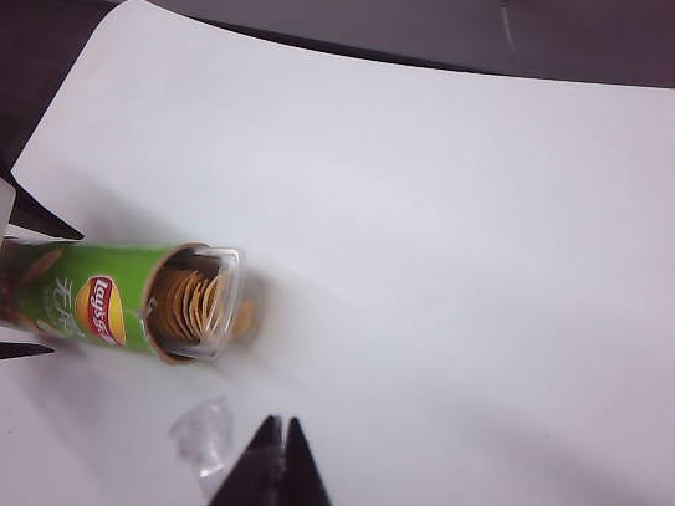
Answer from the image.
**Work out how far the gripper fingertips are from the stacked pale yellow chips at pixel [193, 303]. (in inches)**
9.0 inches

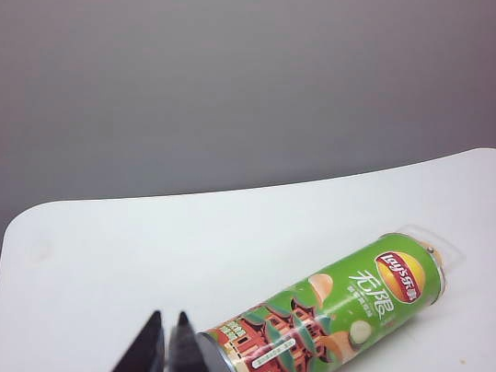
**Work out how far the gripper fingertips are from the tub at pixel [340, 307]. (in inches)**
9.1 inches

